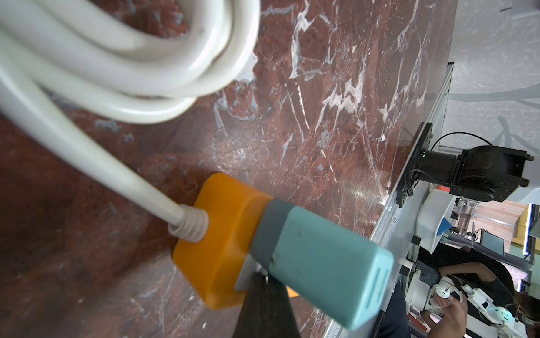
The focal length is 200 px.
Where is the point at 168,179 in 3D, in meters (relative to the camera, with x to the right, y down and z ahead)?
(-0.044, 0.004, 0.087)

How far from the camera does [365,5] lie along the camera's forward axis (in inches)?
6.69

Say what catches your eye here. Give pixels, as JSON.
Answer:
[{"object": "white cord", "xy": [103, 65]}]

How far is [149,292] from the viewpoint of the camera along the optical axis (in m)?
0.093

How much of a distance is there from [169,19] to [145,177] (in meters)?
0.057

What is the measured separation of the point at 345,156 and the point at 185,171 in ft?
0.544

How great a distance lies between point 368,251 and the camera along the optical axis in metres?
0.062

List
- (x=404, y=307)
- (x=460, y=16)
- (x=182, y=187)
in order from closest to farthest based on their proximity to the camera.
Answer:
1. (x=182, y=187)
2. (x=460, y=16)
3. (x=404, y=307)

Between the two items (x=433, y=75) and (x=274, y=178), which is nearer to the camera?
(x=274, y=178)

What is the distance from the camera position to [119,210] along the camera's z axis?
0.253ft

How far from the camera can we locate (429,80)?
16.05 inches

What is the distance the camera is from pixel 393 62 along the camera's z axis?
246 millimetres

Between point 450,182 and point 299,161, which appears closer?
point 299,161

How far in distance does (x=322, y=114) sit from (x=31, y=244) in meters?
0.165

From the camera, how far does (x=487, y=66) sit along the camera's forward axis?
0.525m

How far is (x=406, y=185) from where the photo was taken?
42.9 cm

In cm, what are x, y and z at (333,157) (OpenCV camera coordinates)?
(6.0, -1.0, 19.3)

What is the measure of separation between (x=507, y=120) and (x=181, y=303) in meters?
0.871
